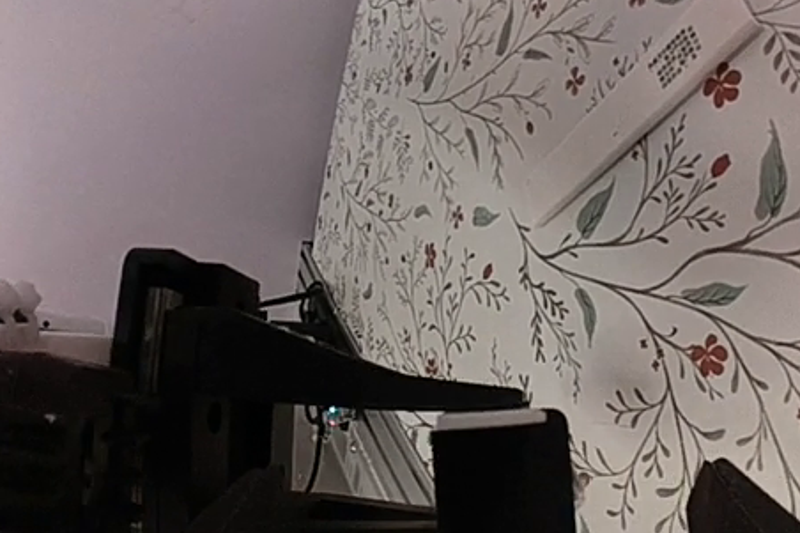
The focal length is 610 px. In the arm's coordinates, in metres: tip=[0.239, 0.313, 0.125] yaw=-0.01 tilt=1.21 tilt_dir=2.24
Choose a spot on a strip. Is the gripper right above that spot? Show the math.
Strip: at (655, 94)
Where the gripper would land: (486, 501)
Gap right in the picture ≈ -0.043 m, after correcting for the viewing angle (in raw pixels, the point is right of the landing spot)
Gap up in the picture ≈ 0.132 m
Picture right, in the arm's axes = (cos(yaw), sin(yaw)) = (cos(-0.01), sin(-0.01)) = (1.000, -0.010)
Picture up, in the arm's axes = (-sin(yaw), cos(yaw)) = (0.010, 1.000)
Move = gap right × picture right + gap up × picture up = -0.043 × (1.000, -0.010) + 0.132 × (0.010, 1.000) = (-0.042, 0.132) m
Goal = tip + move = (0.239, 0.313) + (-0.042, 0.132) = (0.197, 0.445) m
Length of the move = √((-0.042)² + 0.132²) = 0.139 m
Lined up (within 0.02 m)? 0.139 ≥ 0.02, so no
